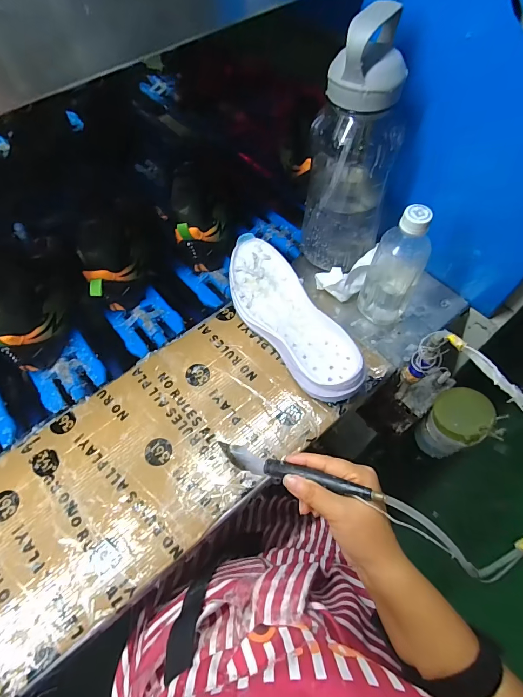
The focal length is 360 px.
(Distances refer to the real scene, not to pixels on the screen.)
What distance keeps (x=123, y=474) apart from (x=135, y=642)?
19.3 cm

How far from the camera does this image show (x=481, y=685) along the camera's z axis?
281mm

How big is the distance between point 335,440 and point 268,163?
33.49 inches

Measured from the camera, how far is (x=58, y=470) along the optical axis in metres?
0.442

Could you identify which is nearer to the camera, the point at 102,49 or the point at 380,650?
the point at 102,49

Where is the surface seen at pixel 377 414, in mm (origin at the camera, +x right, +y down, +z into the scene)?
(204, 116, 631)

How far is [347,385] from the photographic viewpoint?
43.0 centimetres

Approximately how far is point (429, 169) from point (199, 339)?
391 mm

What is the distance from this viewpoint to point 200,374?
19.60 inches

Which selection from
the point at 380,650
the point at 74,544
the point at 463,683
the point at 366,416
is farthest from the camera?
the point at 366,416

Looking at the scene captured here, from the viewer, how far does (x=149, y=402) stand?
1.578 feet

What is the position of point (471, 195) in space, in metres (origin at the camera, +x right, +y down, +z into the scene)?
(0.274, -0.199, 0.470)

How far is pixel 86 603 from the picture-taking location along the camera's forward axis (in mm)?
375

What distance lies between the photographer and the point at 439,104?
42.8 cm

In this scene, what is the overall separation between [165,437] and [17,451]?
0.609ft

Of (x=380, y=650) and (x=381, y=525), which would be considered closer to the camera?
(x=381, y=525)

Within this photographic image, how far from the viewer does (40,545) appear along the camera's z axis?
0.402m

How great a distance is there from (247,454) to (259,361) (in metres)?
0.170

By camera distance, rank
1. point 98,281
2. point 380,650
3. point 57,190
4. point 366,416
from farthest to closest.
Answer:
point 57,190 > point 366,416 > point 98,281 > point 380,650

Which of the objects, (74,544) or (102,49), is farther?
(74,544)

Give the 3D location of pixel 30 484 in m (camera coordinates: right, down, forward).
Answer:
(-0.277, 0.163, 0.433)

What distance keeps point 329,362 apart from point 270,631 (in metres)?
0.291

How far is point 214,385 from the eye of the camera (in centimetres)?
48.9
